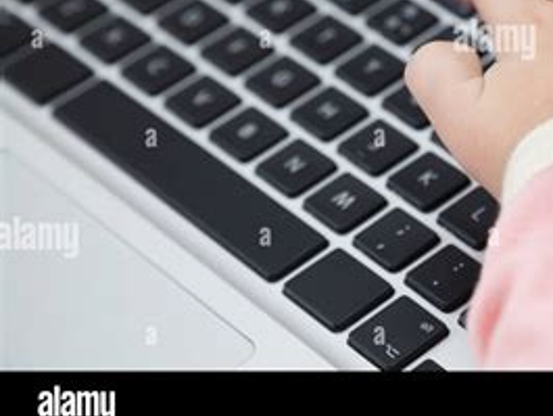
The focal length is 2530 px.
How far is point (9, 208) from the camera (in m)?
0.667
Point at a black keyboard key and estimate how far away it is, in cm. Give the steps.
Pixel: (193, 182)
Edges: (71, 99), (305, 260)
Span in pixels = √((305 − 71)² + (260 − 99)²) = 284 px
True span ≈ 7.4 cm
Distance from the camera = focal length × true span / span in pixels = 2530 × 7.4 / 284 = 65.9 cm
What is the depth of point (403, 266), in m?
0.625
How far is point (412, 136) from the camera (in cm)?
66.1
